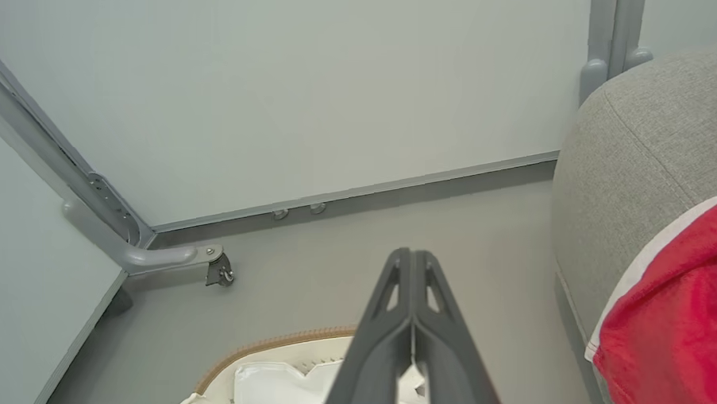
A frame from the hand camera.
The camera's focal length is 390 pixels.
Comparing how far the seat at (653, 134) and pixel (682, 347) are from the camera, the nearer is pixel (682, 347).
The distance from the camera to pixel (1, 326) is 24 inches.
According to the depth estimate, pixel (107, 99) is 29 inches from the camera.
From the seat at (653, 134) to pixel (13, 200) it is 34 inches.
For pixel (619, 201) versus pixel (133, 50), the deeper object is pixel (133, 50).
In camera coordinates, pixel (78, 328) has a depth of 28 inches.
